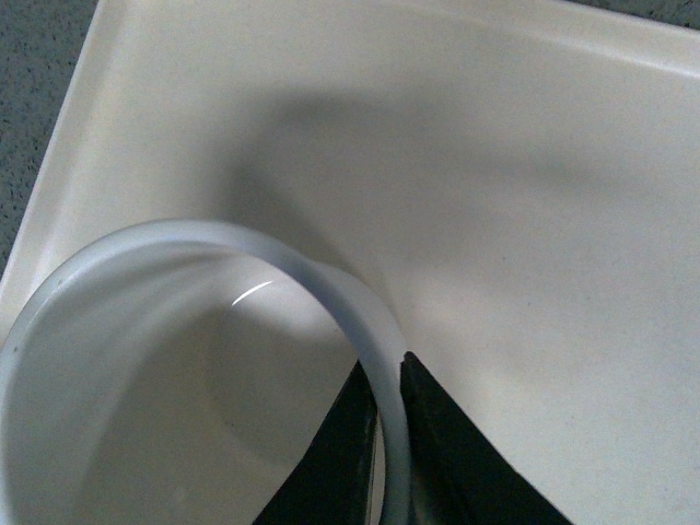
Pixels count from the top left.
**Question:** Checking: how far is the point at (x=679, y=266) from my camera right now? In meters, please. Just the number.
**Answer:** 0.150

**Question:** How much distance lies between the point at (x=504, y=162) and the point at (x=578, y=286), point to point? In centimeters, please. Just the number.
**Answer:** 5.2

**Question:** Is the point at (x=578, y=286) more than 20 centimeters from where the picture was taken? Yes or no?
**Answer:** no

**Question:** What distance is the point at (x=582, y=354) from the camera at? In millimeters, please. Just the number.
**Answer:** 153

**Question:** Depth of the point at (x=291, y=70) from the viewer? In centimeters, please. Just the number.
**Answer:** 18.0

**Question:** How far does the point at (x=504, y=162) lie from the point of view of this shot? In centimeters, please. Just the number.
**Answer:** 16.3

